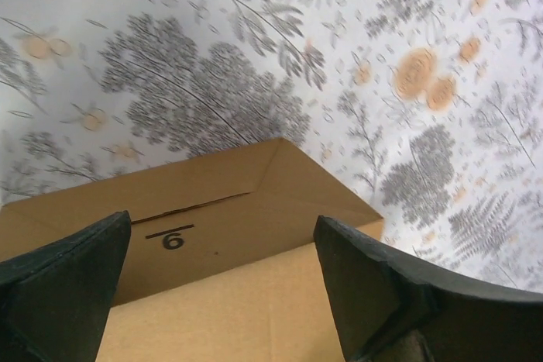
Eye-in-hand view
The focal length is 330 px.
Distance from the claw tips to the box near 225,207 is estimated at 3 cm.
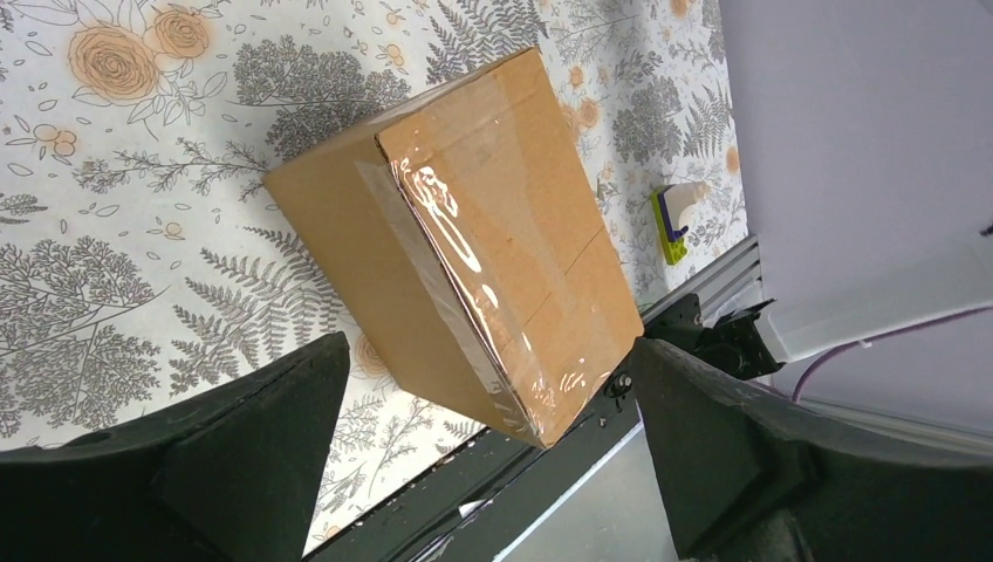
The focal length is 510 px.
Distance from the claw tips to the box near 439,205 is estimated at 10 cm.
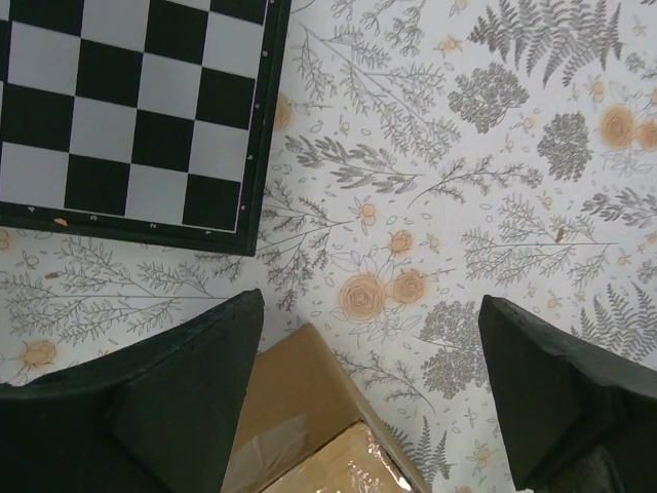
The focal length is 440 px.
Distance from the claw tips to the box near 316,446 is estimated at 9 cm.
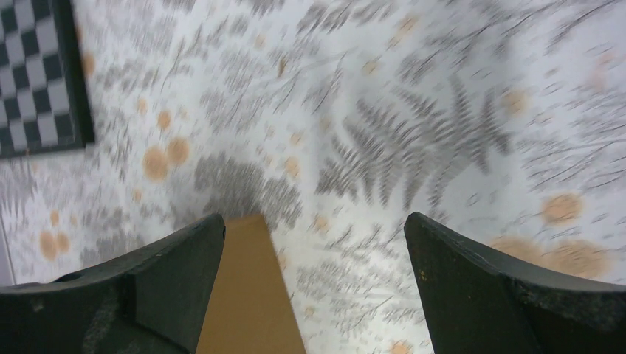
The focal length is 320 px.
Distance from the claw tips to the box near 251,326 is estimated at 17 cm.
